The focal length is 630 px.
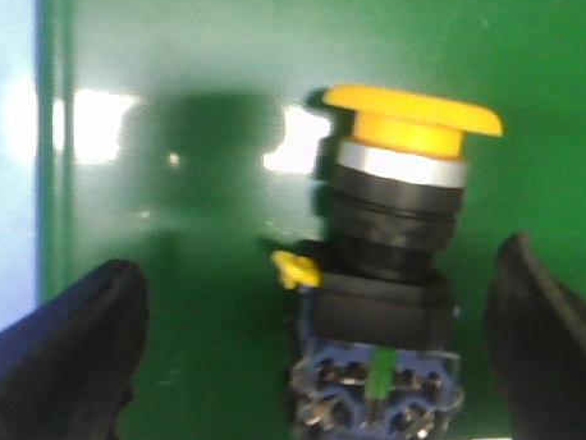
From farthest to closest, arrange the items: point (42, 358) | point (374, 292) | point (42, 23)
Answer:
point (42, 23) → point (374, 292) → point (42, 358)

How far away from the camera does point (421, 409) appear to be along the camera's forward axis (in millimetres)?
161

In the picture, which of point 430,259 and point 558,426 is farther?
point 430,259

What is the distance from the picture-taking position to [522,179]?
0.658 ft

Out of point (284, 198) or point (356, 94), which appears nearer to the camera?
point (356, 94)

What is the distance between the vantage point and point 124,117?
18.2 centimetres

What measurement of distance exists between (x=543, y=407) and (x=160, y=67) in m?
0.134

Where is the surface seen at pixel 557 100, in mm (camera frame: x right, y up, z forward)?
(86, 39, 199)

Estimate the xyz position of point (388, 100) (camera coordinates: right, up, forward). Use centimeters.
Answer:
(2.3, 2.9, 15.1)

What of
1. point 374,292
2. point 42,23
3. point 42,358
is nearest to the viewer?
point 42,358

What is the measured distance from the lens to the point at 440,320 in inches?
6.17

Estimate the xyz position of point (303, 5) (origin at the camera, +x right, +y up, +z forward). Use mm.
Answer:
(3, 64, 183)

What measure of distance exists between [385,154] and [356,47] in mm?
50

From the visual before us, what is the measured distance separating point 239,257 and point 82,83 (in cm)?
6.7

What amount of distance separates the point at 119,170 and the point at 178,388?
0.064 metres

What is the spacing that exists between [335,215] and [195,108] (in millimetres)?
54

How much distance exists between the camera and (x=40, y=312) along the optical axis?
91 mm

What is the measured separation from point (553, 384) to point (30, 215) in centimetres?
14.6

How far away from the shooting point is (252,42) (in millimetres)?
183

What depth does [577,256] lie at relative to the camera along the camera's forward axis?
207 mm

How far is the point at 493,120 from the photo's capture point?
15.8cm

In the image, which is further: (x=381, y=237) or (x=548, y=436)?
(x=381, y=237)

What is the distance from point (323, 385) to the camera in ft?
0.511
